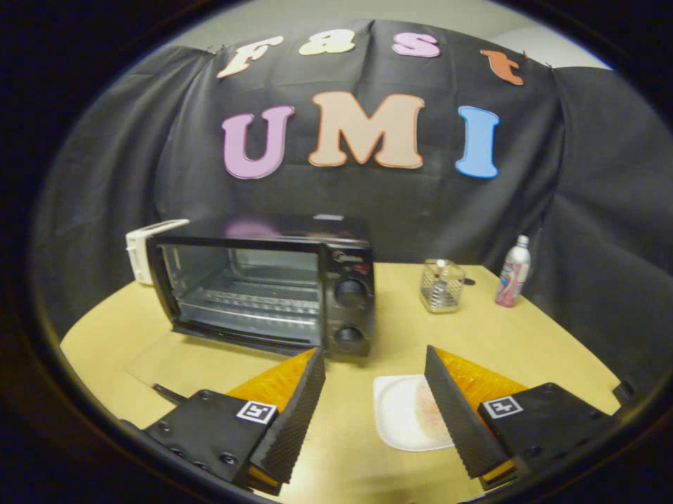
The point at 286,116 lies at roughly 65.0cm from the camera.
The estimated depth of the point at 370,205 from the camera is 71.8cm.
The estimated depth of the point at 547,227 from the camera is 62.2cm.
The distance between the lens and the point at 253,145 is 70.8cm.
